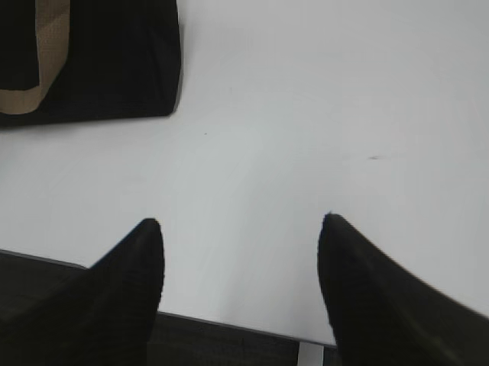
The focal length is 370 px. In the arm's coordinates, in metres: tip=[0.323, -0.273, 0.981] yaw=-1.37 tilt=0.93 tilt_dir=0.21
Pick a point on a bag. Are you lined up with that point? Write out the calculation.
Bag: at (114, 61)
Going straight down, the gripper lands at: (239, 324)
Gap right in the picture ≈ -0.117 m
Gap up in the picture ≈ 0.228 m
Picture right, in the arm's axes = (cos(yaw), sin(yaw)) = (cos(-1.37), sin(-1.37)) = (0.199, -0.980)
Picture up, in the arm's axes = (-sin(yaw), cos(yaw)) = (0.980, 0.199)
Move = gap right · picture right + gap up · picture up = -0.117 · (0.199, -0.980) + 0.228 · (0.980, 0.199) = (0.200, 0.160) m
New position = tip + move = (0.323, -0.273) + (0.200, 0.160) = (0.523, -0.113) m
Length of the move = √(0.200² + 0.160²) = 0.256 m
Lined up (within 0.02 m)? 0.256 ≥ 0.02, so no
